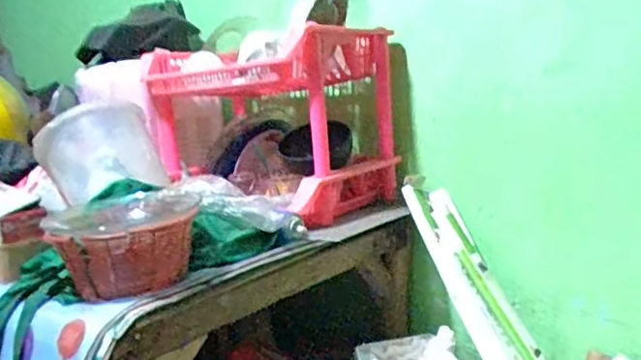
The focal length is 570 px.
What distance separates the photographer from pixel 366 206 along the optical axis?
110.2 centimetres

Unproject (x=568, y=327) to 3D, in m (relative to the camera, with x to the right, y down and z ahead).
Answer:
(0.461, 0.274, 1.052)

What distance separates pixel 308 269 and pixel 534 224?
0.447m

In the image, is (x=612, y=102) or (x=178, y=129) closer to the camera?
(x=612, y=102)

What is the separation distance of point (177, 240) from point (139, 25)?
0.668 m

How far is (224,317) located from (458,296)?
45.6cm

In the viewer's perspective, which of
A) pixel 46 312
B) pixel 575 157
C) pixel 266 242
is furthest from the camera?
pixel 575 157

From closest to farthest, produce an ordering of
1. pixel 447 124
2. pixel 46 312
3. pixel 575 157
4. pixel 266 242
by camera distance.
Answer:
1. pixel 46 312
2. pixel 266 242
3. pixel 575 157
4. pixel 447 124

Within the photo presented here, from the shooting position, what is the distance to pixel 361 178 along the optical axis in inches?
42.44

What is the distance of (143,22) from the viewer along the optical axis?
48.34 inches

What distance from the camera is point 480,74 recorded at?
104.2 cm

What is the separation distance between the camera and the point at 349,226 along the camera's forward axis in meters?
1.019

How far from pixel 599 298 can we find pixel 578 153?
0.862ft

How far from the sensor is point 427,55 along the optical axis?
1.098 m

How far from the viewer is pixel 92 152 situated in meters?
1.076

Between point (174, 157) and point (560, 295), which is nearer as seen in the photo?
point (560, 295)

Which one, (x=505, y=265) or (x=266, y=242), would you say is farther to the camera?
(x=505, y=265)

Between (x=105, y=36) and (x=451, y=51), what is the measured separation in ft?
2.300

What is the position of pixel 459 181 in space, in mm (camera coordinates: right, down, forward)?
(273, 3, 1113)

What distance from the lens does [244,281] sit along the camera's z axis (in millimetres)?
825

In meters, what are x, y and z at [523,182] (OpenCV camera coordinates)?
(0.377, 0.004, 1.052)

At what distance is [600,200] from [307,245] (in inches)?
20.40

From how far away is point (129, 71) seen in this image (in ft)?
4.069
